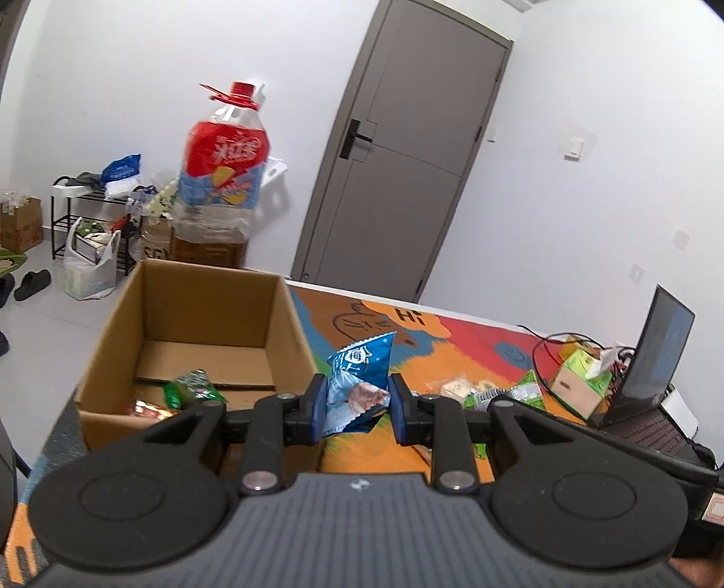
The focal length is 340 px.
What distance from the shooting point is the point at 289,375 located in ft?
0.89

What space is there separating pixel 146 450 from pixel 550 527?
0.278 ft

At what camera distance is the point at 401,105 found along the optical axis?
1648mm

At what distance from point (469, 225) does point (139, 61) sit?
7.065ft

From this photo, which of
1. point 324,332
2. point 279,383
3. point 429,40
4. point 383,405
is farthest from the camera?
point 429,40

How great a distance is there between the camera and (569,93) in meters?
1.08

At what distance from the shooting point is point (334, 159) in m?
1.75

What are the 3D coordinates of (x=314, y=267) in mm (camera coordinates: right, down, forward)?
(-270, -204, 2037)

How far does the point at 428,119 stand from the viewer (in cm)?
171.1

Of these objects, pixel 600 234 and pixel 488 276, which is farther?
pixel 488 276

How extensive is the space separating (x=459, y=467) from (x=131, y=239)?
2.04 m

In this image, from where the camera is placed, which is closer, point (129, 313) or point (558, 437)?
point (558, 437)

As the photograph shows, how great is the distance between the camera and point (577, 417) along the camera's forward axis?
0.45 metres

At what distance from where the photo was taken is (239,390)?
0.30 m

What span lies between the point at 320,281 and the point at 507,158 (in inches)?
51.90

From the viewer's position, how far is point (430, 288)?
2148 millimetres

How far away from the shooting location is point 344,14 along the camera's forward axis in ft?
4.37

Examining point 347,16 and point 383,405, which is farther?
point 347,16

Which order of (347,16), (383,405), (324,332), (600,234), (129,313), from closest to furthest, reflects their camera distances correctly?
1. (383,405)
2. (129,313)
3. (324,332)
4. (600,234)
5. (347,16)

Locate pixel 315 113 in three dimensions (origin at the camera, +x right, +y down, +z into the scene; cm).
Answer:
(-23.3, -101.1, 160.0)

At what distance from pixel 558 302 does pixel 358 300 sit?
941 millimetres

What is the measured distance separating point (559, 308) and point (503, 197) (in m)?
0.69

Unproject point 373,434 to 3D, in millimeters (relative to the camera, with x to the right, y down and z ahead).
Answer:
(15, 134, 320)
